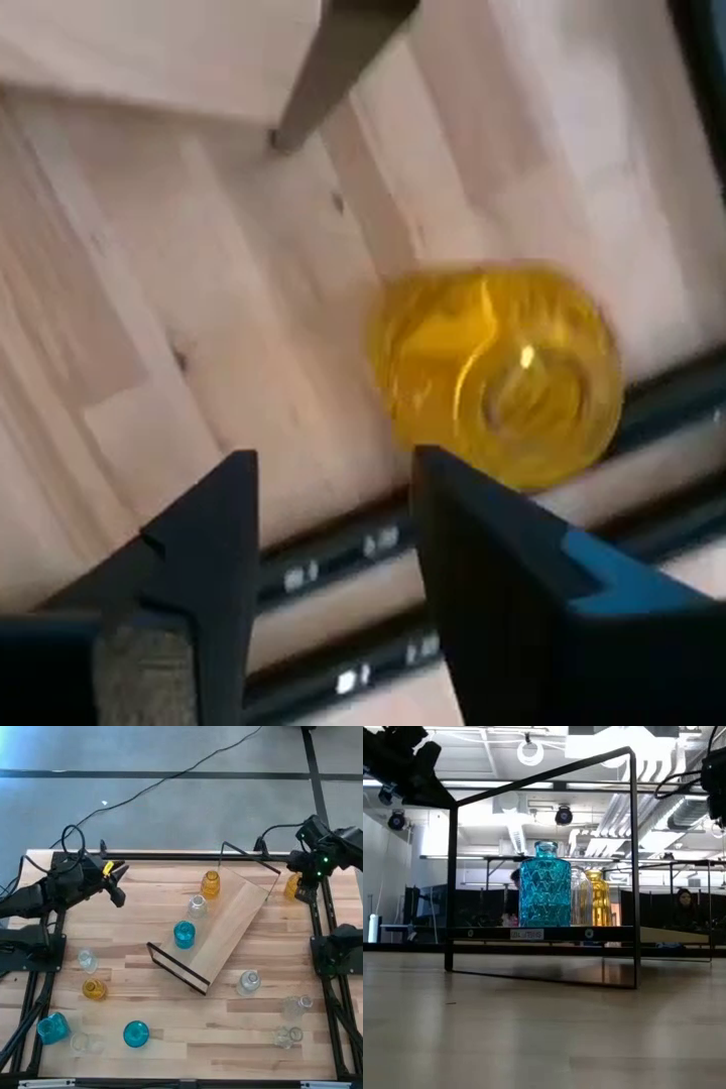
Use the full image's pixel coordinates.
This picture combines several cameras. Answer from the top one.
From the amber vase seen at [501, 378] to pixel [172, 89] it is 13.3 cm.
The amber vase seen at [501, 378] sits 18.7 cm from the camera.
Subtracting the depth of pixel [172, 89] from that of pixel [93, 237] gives 4.7 cm.
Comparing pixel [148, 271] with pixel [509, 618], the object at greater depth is pixel [148, 271].
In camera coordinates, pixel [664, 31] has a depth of 27.0 cm.
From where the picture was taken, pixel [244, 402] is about 27.1 cm away.
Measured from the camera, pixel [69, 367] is 25.5 cm away.
